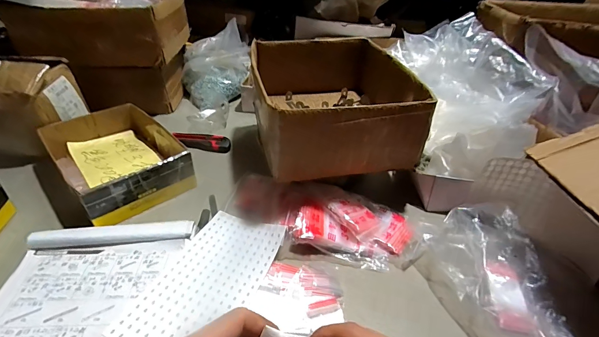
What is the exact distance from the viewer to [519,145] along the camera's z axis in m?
0.48

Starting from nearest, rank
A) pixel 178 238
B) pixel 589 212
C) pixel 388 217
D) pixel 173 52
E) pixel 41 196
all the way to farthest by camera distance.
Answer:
pixel 589 212
pixel 178 238
pixel 388 217
pixel 41 196
pixel 173 52

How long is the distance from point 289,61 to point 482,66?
14.23 inches

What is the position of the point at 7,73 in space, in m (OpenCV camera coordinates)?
(-0.495, -0.161, 0.553)

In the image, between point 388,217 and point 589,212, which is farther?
point 388,217

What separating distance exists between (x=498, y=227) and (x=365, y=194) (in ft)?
0.78

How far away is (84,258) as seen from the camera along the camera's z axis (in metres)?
0.44

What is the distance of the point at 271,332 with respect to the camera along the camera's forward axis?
26.7cm

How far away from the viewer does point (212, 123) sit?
0.77m

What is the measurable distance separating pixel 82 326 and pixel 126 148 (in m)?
0.36

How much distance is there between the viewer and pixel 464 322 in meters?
0.40

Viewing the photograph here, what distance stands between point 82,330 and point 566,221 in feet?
2.06

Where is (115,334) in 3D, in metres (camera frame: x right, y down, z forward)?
(-0.200, 0.181, 0.355)

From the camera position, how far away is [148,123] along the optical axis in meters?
0.70

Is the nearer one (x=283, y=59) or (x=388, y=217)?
(x=388, y=217)

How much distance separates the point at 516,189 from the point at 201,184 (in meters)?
0.52

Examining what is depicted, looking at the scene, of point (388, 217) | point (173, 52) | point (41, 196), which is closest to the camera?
point (388, 217)

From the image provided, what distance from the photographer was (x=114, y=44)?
29.15 inches

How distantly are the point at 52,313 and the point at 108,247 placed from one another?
0.322ft

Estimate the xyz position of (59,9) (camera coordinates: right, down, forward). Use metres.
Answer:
(-0.453, -0.300, 0.615)

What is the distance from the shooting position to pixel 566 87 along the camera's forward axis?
0.46 meters

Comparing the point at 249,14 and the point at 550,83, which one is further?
the point at 249,14

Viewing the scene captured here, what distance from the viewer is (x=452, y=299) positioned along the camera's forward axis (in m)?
0.42
